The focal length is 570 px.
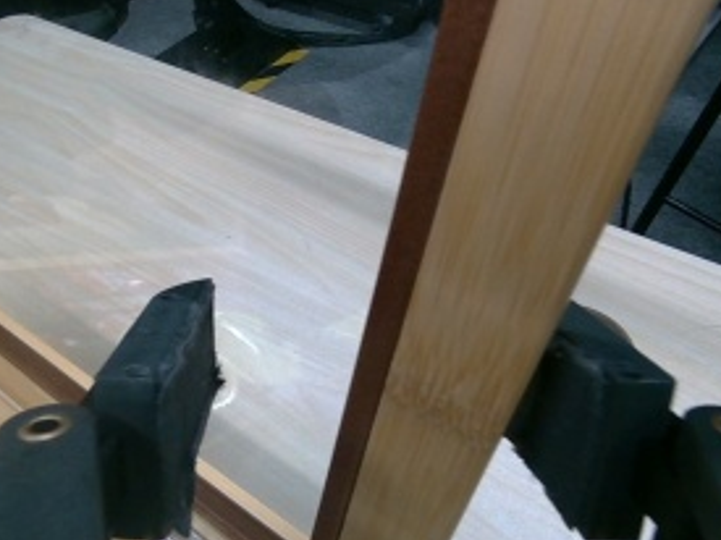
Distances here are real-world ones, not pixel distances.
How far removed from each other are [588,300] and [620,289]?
0.018 metres

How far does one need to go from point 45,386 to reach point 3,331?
0.030 m

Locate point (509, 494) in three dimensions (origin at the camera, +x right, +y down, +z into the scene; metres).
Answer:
(0.059, 0.089, 0.231)

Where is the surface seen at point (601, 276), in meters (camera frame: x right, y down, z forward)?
(0.122, 0.004, 0.303)

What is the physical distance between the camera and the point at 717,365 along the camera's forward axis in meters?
0.270

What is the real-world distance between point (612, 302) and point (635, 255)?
37 millimetres

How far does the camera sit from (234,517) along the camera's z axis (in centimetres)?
14.8

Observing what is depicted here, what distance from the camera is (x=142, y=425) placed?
65mm

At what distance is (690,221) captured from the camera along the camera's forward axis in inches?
46.75

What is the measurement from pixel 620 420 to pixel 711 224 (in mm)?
929

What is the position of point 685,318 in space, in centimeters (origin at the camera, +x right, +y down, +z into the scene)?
(15.4, 2.3, 28.6)

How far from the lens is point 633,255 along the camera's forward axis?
0.312 meters

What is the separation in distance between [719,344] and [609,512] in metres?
0.243

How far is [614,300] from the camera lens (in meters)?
0.293

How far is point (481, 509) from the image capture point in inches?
8.91

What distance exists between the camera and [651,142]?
1.372 metres

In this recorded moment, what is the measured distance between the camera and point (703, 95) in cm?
148.6
